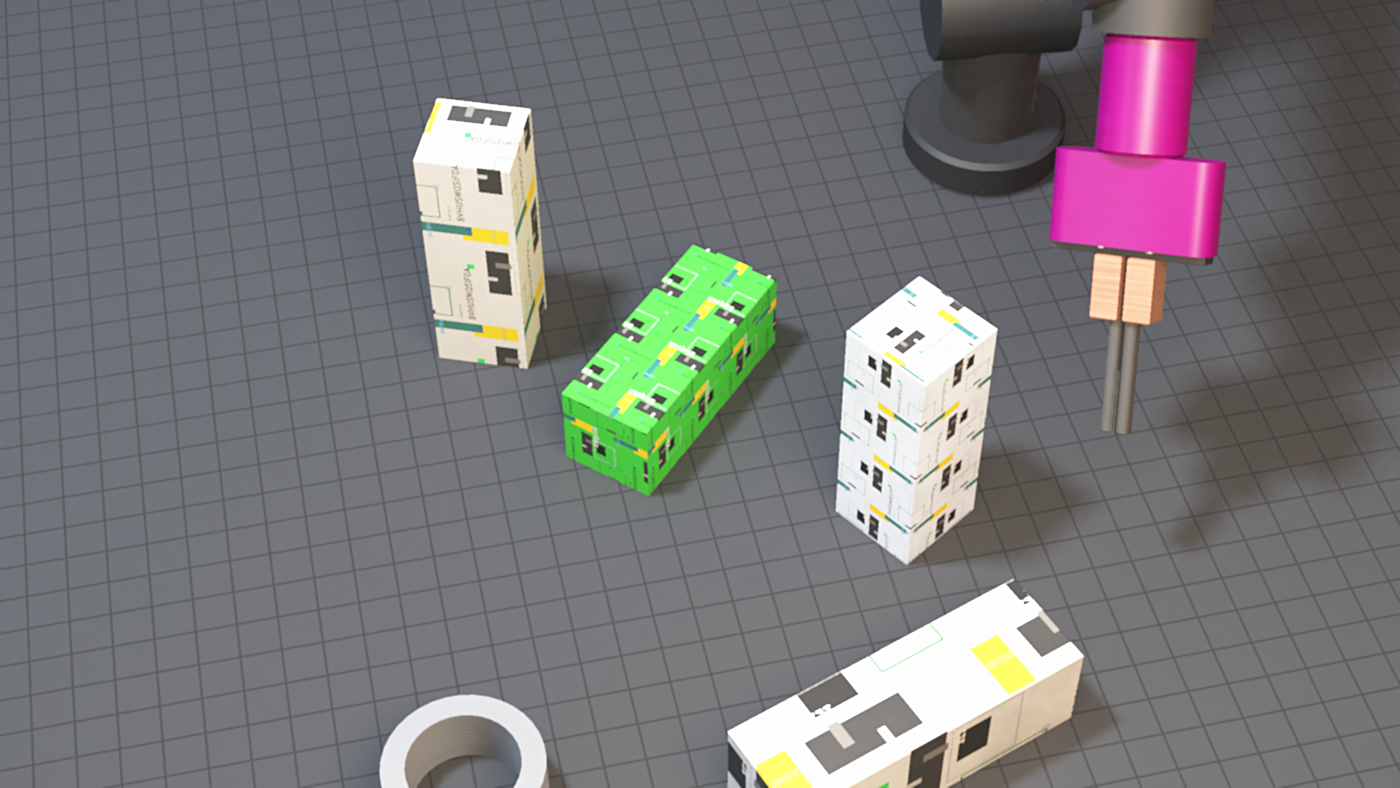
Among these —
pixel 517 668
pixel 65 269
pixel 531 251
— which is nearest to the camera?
pixel 517 668

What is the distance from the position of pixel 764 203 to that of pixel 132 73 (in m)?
0.572

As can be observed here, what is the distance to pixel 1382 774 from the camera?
153.4 cm

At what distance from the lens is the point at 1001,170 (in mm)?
1879

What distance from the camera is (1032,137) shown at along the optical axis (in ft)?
6.231

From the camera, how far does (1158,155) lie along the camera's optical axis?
149.9 cm

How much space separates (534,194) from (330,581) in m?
0.324

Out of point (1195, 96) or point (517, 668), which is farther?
point (1195, 96)

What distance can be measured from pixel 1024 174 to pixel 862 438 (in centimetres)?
38.9

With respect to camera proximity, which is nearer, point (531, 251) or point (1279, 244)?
point (531, 251)

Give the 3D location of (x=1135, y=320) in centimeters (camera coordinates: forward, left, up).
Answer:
(153.3, -28.9, 4.9)

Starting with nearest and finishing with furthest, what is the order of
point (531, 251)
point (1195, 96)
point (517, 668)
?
point (517, 668) < point (531, 251) < point (1195, 96)

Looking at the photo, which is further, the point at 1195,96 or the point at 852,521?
the point at 1195,96

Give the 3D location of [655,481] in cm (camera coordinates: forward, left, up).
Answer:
(169.4, 3.3, -6.4)

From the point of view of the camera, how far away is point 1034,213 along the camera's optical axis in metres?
1.890

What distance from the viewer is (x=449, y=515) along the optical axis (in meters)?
1.684

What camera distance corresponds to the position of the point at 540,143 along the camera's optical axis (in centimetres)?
194.9

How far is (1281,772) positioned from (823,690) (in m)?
0.316

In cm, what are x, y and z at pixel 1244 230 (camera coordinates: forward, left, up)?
(187.6, -44.2, 13.3)

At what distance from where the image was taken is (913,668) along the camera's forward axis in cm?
150.4

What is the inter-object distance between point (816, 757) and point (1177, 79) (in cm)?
49.4

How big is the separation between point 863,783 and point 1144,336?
511 mm

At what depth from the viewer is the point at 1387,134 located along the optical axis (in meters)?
1.951
